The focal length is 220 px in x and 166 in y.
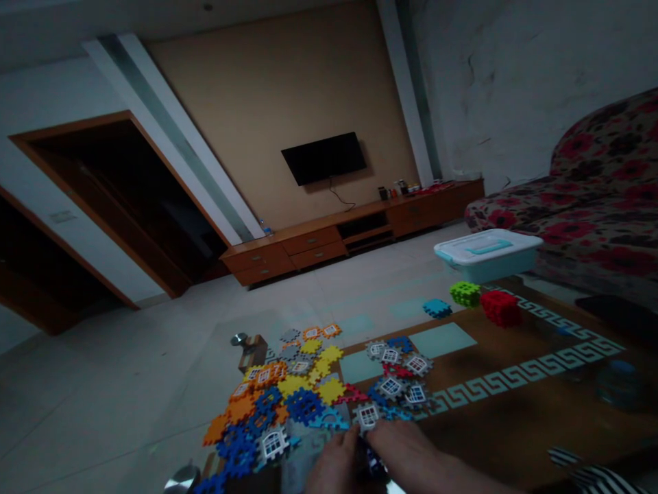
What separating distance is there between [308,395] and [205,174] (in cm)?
218.1

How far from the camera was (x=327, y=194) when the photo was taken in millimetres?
2278

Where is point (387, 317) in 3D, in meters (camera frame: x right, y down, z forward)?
(0.315, 0.497, 1.170)

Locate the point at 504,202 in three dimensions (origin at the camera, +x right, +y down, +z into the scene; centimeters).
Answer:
(92.2, -30.9, 110.6)

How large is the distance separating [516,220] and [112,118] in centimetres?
271.3

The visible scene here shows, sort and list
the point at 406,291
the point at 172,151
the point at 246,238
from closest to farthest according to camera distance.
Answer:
the point at 406,291, the point at 172,151, the point at 246,238

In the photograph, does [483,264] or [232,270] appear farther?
[232,270]

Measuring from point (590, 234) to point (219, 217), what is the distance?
2.46m

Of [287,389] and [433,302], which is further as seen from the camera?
[433,302]

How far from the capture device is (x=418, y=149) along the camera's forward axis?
7.016 feet

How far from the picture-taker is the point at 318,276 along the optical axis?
2.04m

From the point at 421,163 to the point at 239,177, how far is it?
1.82m

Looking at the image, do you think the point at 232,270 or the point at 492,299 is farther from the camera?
the point at 232,270

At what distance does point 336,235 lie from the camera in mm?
2054

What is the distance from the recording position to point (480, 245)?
2.171ft

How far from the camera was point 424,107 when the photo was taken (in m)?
2.05

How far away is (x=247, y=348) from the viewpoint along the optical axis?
0.80 metres

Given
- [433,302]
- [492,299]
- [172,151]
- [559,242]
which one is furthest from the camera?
[172,151]

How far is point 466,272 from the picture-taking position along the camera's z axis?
629 mm

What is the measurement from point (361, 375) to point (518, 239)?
2.125 ft

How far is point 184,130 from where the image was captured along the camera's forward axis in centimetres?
170.1

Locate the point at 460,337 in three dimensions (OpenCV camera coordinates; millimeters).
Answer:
(306, 277, 501)

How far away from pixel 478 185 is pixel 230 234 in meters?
2.68
